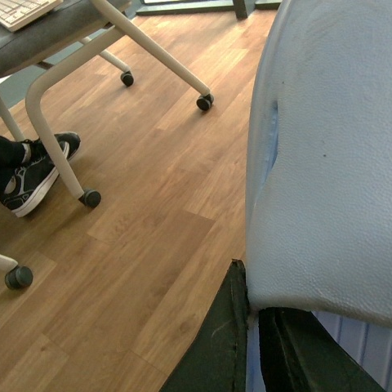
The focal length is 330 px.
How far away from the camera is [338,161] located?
65mm

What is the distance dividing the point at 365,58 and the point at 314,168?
0.027 meters

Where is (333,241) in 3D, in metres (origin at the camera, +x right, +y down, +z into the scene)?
(0.027, 0.009, 0.062)

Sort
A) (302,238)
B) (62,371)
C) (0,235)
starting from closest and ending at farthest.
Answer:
(302,238)
(62,371)
(0,235)

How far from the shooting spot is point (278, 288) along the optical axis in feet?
0.225

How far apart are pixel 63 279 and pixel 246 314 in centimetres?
88.7

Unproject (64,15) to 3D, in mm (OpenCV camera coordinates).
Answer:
(-280, -386, 721)

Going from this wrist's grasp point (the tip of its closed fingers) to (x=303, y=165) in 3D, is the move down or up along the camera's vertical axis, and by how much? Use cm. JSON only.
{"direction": "up", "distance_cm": 3.0}

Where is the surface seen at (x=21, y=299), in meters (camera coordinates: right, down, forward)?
(-0.450, 0.268, 0.867)

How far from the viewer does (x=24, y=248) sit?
983mm

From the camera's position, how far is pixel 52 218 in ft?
3.361

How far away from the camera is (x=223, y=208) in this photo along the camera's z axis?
0.813 metres

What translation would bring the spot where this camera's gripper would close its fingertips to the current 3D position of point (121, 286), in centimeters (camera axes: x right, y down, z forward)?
(-19.2, 19.1, 68.2)

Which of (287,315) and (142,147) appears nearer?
(287,315)

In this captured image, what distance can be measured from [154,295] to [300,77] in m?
0.708

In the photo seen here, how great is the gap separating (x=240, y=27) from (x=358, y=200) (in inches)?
61.12

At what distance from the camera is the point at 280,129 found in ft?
0.261

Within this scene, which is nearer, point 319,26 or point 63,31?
point 319,26

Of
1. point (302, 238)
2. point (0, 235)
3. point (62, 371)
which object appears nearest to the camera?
point (302, 238)

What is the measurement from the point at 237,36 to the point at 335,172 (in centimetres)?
147.2

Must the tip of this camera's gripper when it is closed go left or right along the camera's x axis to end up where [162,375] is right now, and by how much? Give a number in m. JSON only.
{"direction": "left", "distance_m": 0.080}

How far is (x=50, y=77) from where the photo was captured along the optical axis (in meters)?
0.791

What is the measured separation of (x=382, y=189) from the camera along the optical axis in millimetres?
58

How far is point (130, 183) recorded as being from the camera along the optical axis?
1002 mm

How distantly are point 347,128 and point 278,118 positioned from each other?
22mm

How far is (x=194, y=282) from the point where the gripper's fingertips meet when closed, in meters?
0.635
